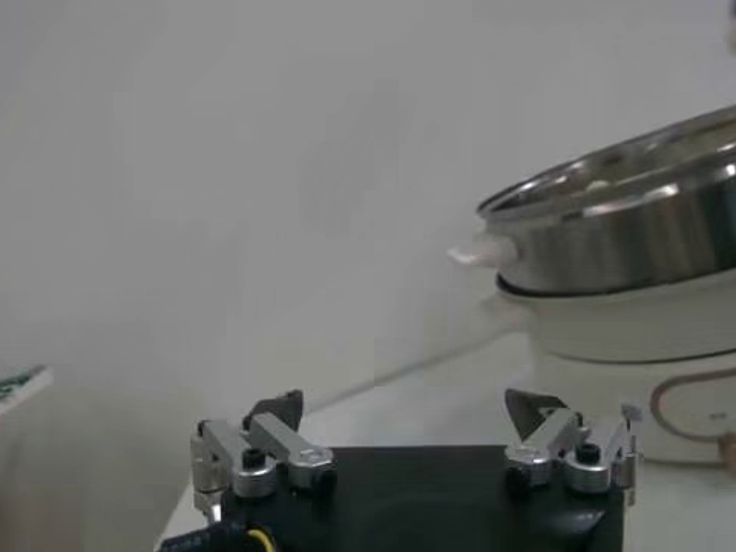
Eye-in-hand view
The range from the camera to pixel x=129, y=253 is 27.3 in.
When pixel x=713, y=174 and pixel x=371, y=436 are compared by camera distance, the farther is pixel x=371, y=436.
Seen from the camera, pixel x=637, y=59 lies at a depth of 28.1 in.
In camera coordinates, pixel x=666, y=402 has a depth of 13.6 in.
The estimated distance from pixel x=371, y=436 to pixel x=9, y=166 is 23.0 in.
